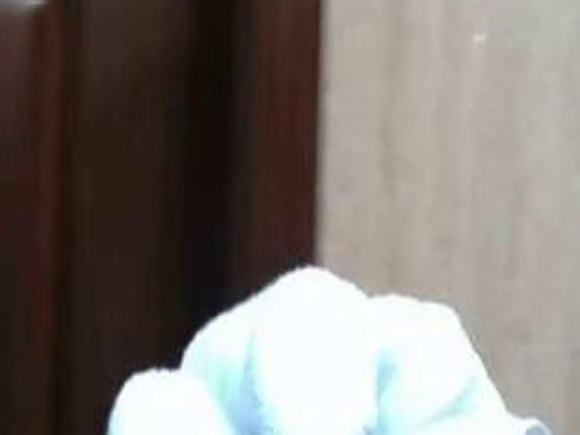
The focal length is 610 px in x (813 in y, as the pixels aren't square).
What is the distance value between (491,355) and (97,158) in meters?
0.439

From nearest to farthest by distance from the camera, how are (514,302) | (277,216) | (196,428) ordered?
(196,428)
(277,216)
(514,302)

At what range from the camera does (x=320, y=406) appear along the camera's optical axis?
0.185m

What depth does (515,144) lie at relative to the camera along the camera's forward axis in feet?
2.220

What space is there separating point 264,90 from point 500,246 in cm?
30.1

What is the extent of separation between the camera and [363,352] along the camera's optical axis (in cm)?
20.2

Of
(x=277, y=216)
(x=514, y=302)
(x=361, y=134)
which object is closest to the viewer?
(x=277, y=216)

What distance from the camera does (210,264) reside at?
1.872ft

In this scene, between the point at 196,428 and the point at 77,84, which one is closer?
the point at 196,428

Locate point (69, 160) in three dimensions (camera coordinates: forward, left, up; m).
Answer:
(0.575, 0.210, 0.040)

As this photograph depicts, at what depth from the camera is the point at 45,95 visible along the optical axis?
1.862 ft

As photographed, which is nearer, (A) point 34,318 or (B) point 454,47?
(A) point 34,318

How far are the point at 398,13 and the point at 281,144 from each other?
0.173 metres

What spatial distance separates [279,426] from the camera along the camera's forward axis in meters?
0.182

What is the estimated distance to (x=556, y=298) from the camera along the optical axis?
698 mm

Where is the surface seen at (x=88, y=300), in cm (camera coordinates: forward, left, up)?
(57.9, 19.6, -6.0)

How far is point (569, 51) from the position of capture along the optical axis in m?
0.719

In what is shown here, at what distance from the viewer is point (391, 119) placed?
607mm

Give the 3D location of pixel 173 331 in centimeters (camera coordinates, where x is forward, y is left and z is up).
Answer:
(60.6, 11.8, -8.6)

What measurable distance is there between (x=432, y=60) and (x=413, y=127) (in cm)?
5.8

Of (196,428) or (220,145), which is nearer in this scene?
(196,428)

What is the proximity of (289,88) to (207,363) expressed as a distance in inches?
14.04

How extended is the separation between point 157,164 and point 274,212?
14.4cm
